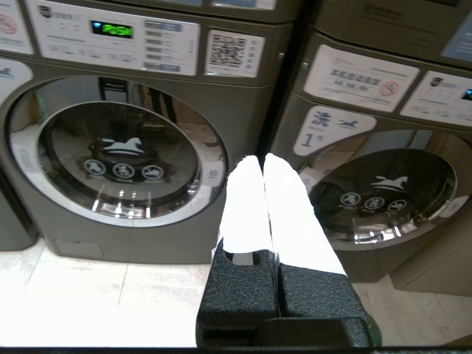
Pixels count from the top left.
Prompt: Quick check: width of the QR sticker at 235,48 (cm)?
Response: Probably around 10 centimeters.

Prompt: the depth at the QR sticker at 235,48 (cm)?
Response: Close to 60 centimeters.

